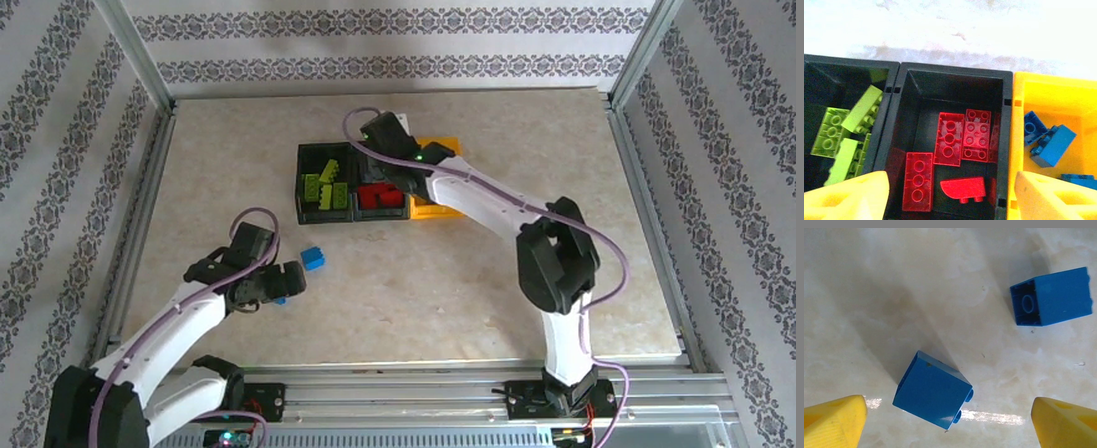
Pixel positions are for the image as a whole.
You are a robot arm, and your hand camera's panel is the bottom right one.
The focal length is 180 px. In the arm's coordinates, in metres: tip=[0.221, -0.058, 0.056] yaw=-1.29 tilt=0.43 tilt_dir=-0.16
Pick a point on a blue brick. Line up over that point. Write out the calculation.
Blue brick: at (933, 390)
Where the gripper would land: (944, 394)
Gap right in the image ≈ -0.006 m
Gap up in the image ≈ 0.003 m
Image right, in the arm's axes = (cos(yaw), sin(yaw)) = (cos(-1.29), sin(-1.29)) = (0.277, -0.961)
Image up, in the arm's axes = (-sin(yaw), cos(yaw)) = (0.961, 0.277)
Move = gap right · image right + gap up · image up = -0.006 · (0.277, -0.961) + 0.003 · (0.961, 0.277) = (0.001, 0.007) m
Goal = tip + move = (0.221, -0.058) + (0.001, 0.007) = (0.222, -0.051) m
Length of the move = √(0.001² + 0.007²) = 0.007 m
Lined up before moving (within 0.02 m)? 0.007 < 0.02, so yes
